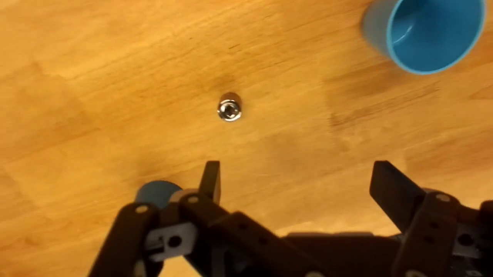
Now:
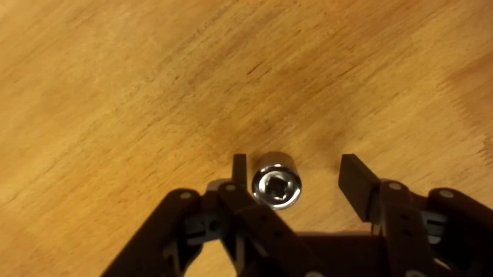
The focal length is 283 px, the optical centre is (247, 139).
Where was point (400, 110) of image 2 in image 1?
[298, 89]
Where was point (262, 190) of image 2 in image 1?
[221, 110]
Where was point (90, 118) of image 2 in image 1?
[134, 45]
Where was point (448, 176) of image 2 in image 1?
[311, 126]
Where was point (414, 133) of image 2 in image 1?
[301, 102]
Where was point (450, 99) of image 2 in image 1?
[321, 90]
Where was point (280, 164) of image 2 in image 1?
[233, 100]
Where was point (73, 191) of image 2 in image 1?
[113, 83]
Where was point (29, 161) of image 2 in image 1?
[90, 59]
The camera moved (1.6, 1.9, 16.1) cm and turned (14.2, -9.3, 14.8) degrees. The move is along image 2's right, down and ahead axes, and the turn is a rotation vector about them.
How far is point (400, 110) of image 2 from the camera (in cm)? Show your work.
In image 1: (298, 89)
Lens distortion: small
Corrected for the turn = (298, 89) rotated by (-14.2, 9.3, -14.8) degrees = (340, 141)
Disparity in x = 340 - 400 = -60 px
Pixels from centre = 340 - 247 = 93 px
Depth = (focal length * move right - pixels from centre * move ahead) / disparity = (283 * 1.6 - 93 * 16.1) / (-60) = (452.8 - 1497.3) / (-60) = -1044.5 / (-60) = 17.4 cm
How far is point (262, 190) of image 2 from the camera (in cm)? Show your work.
In image 1: (221, 110)
Lens distortion: small
Corrected for the turn = (221, 110) rotated by (-14.2, 9.3, -14.8) degrees = (269, 182)
Disparity in y = 182 - 190 = -8 px, too small to triangulate
Estimated depth ~ 15.2 cm
